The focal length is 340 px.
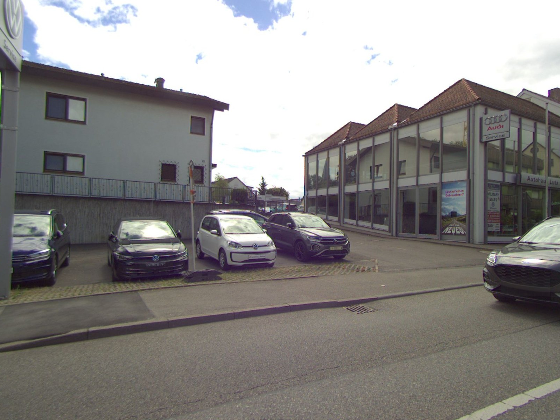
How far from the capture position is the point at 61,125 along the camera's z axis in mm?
17442

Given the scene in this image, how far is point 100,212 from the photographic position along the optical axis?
1659 cm

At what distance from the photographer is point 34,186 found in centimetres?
1687

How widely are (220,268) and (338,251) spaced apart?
4.99 meters

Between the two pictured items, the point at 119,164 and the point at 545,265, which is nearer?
the point at 545,265

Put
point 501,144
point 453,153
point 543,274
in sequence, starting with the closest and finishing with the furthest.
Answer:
point 543,274 → point 501,144 → point 453,153

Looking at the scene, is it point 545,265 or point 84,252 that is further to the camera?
point 84,252

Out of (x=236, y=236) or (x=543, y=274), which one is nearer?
(x=543, y=274)

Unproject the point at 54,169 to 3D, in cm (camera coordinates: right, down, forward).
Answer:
(-1130, -196, 1728)

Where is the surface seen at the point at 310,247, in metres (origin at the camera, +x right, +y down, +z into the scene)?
(0.99, 1.19, 11.15)

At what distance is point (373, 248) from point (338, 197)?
39.6 ft

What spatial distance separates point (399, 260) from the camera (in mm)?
10534

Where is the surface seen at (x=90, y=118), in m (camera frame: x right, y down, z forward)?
(-9.91, -4.57, 18.06)

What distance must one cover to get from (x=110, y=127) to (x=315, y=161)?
15.5m

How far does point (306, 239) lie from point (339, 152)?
15482mm

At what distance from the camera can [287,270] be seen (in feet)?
27.5

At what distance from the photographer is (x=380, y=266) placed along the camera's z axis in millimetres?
9380

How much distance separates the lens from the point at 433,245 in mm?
14491

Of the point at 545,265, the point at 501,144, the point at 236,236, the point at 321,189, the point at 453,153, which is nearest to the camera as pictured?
the point at 545,265

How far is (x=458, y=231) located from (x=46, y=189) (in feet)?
63.7

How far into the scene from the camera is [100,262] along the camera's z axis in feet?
32.5

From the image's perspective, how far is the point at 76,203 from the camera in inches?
631

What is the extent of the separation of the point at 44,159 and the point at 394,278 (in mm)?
17635
